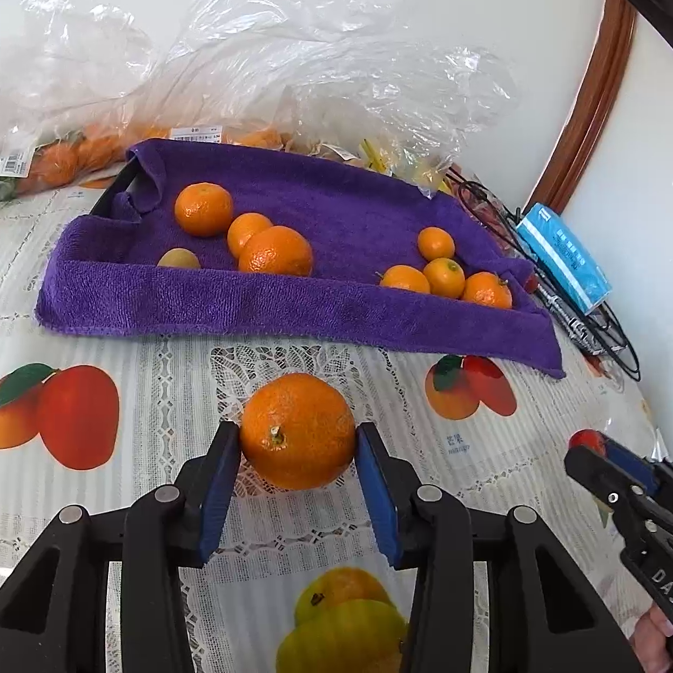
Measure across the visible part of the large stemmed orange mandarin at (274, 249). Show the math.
Real size ≈ 3.7 cm
Edge pixels: (243, 247), (312, 252)
Apparent size = √((312 - 243)² + (252 - 247)²) = 69 px
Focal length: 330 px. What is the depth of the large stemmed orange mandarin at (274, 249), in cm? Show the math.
Distance = focal length · real size / apparent size = 330 · 3.7 / 69 = 17.7 cm
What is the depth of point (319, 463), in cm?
10.1
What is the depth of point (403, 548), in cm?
6.2
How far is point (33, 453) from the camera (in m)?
0.103
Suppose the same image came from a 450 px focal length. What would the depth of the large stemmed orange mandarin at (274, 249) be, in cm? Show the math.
Distance = focal length · real size / apparent size = 450 · 3.7 / 69 = 24.1 cm
